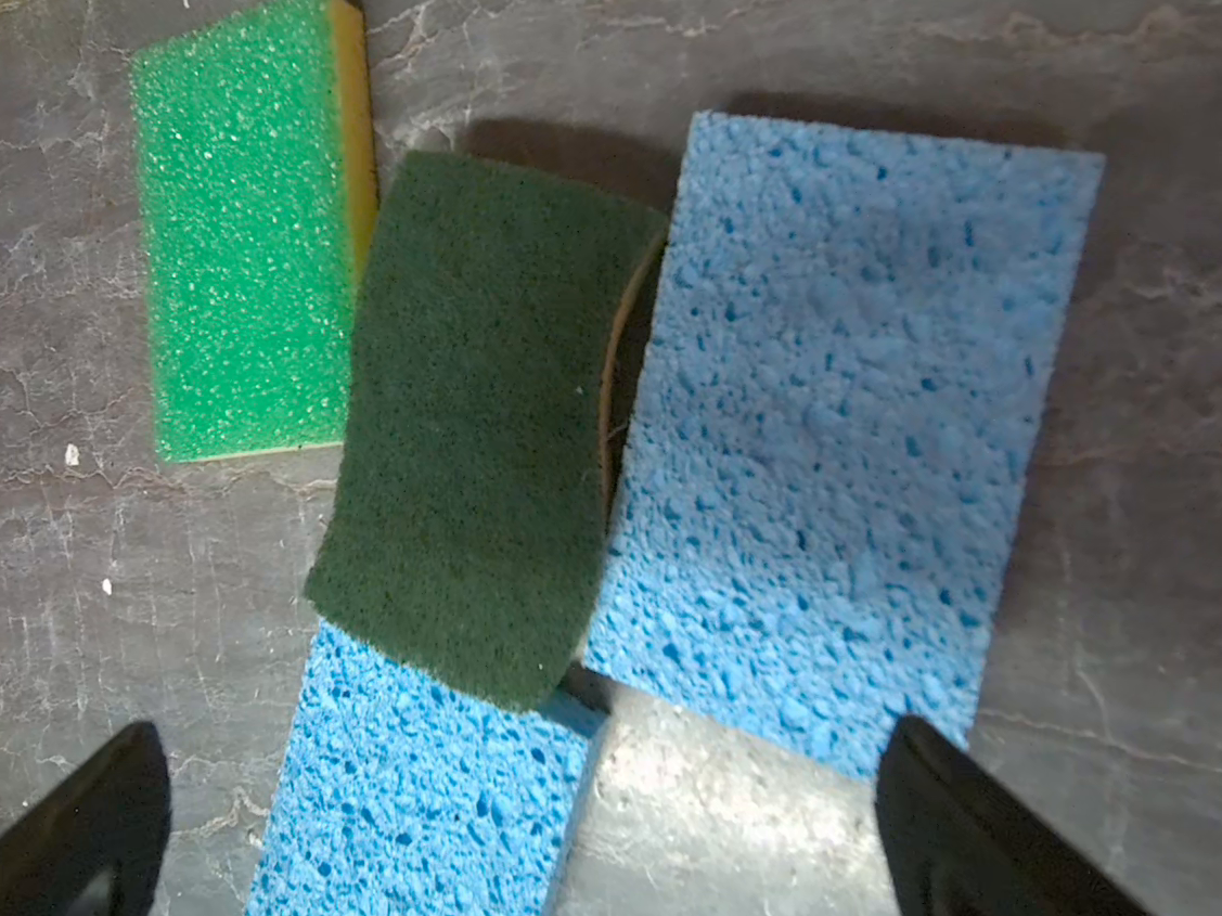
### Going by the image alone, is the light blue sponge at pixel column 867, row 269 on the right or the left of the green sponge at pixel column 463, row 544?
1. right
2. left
1.

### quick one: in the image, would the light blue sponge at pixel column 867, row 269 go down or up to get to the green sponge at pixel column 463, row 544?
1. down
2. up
1.

